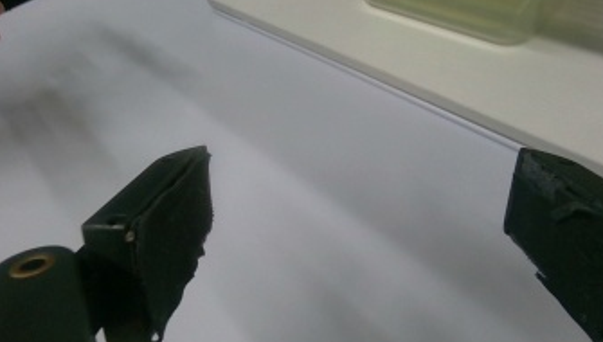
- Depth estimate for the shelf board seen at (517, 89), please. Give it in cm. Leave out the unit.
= 21.2
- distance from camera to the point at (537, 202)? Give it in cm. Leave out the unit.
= 8.1
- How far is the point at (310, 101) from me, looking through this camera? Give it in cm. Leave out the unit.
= 26.1
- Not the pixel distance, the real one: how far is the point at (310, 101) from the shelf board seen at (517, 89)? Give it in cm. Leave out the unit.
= 12.5
